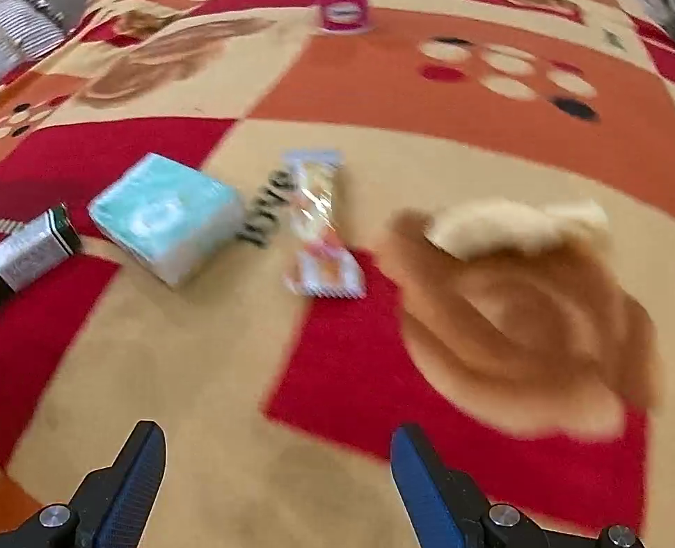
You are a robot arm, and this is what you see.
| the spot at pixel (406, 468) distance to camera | 10 cm |
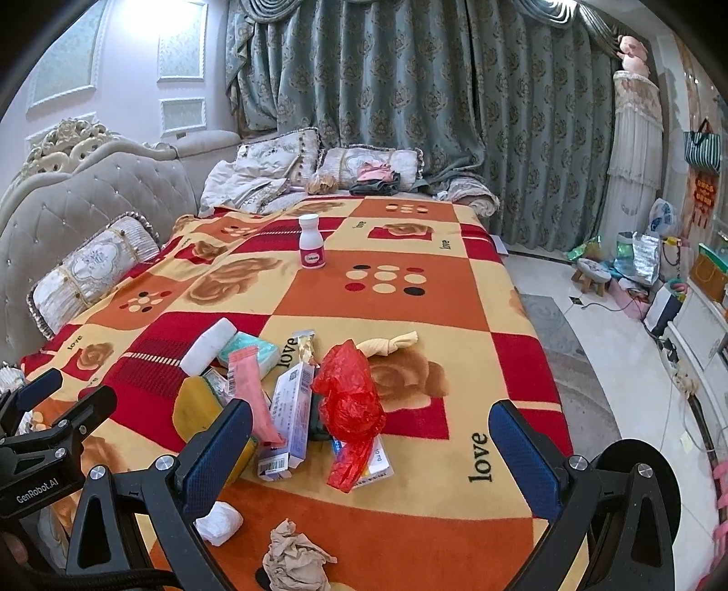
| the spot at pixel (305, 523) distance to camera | 19 cm |
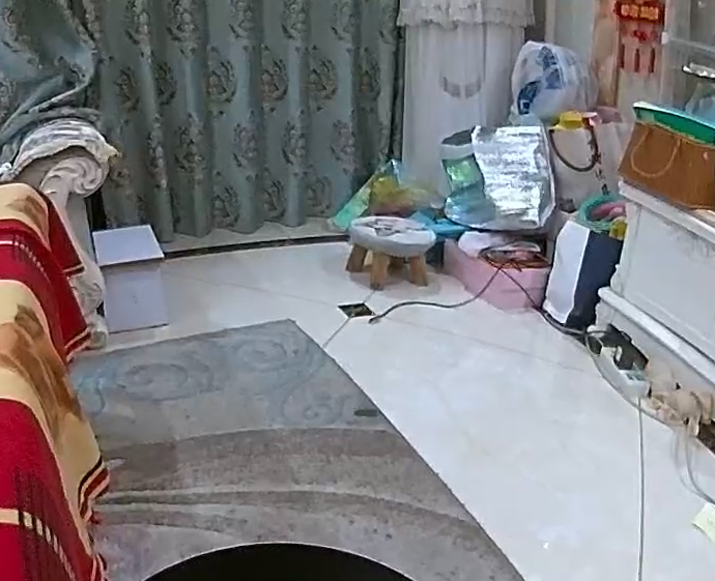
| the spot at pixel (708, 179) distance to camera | 138 cm |
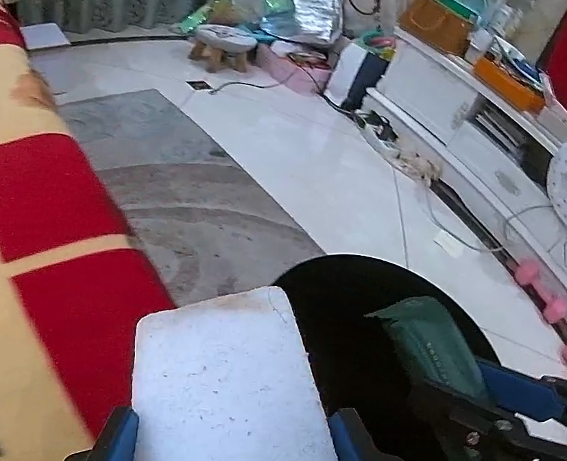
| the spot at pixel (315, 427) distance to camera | 10 cm |
